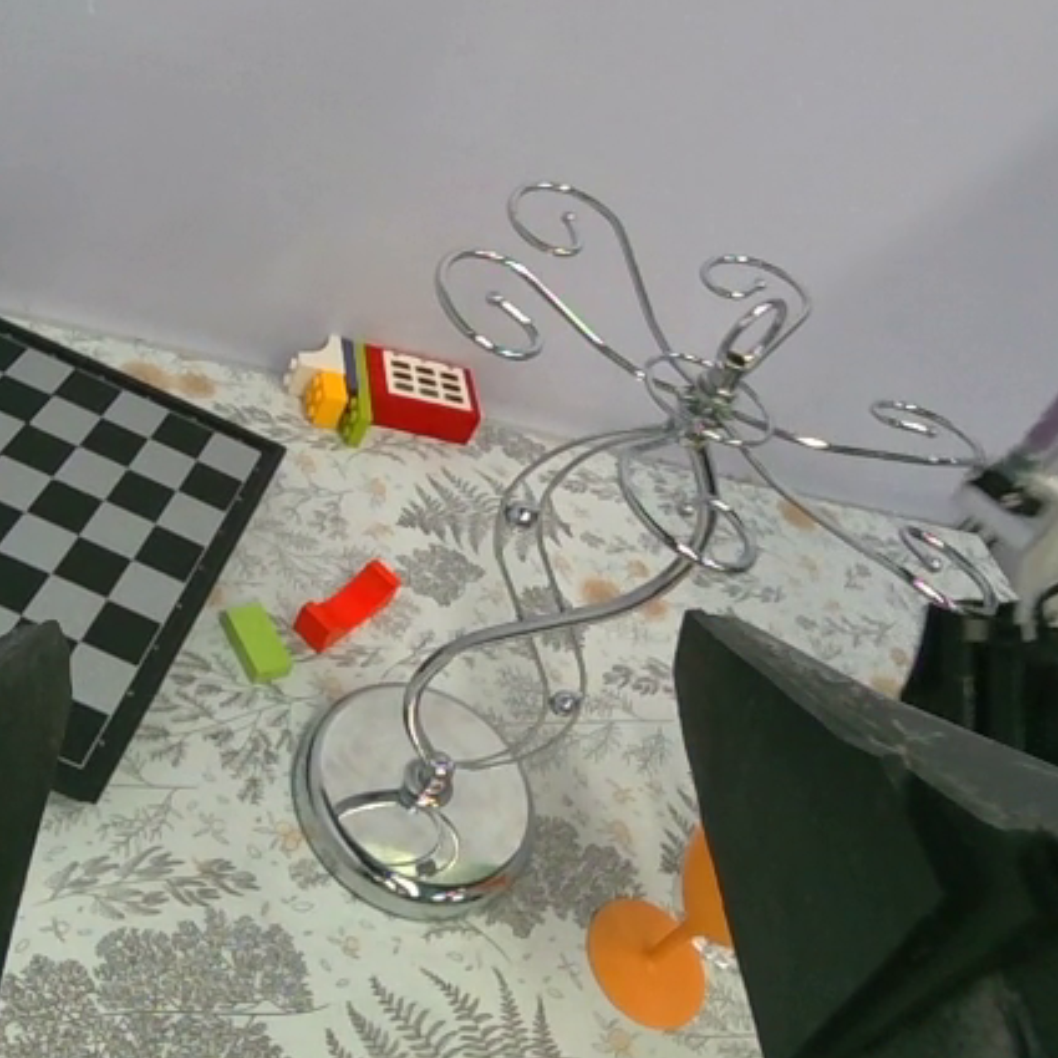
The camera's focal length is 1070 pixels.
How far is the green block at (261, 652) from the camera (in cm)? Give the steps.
True size ≈ 5.1 cm
Endpoints: (239, 609), (275, 680)
Size in the image = sqrt((275 - 239)^2 + (680 - 609)^2) = 80 px
Distance = focal length * true size / size in the image = 1070 * 5.1 / 80 = 68.2 cm
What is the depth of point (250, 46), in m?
0.698
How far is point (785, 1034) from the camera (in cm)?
11.1
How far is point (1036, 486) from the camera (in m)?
0.399
